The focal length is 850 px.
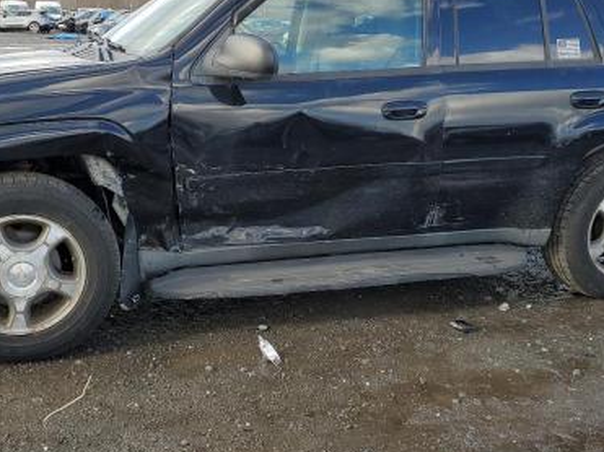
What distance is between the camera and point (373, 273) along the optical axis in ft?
14.0

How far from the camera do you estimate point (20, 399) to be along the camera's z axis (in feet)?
11.6

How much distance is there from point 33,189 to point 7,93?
17.1 inches

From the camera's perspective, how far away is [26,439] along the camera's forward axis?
3229mm

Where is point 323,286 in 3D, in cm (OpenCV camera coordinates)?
(10, 30, 416)

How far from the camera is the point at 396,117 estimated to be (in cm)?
419

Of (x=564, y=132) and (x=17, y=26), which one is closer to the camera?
(x=564, y=132)

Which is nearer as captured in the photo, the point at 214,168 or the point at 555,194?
the point at 214,168

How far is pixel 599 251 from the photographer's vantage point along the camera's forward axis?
488 centimetres

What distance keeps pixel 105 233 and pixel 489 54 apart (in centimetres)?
218

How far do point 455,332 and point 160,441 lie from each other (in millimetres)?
1811

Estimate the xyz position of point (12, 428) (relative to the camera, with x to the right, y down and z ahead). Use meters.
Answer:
(-1.14, 0.80, 3.31)

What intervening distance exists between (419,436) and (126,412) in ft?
3.92

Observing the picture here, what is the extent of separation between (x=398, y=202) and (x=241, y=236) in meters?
0.83

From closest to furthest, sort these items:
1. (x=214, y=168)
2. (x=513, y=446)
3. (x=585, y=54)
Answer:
(x=513, y=446), (x=214, y=168), (x=585, y=54)

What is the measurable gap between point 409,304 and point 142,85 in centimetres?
199

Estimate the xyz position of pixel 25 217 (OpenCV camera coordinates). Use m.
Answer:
(-1.23, -0.04, 3.73)

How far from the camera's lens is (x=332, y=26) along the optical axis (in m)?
4.18

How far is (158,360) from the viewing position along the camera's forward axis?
3.97 m

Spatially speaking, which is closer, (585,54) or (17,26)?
(585,54)

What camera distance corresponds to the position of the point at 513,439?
133 inches

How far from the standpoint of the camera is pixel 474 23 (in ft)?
14.5

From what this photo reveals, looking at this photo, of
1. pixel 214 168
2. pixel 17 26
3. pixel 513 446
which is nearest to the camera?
pixel 513 446
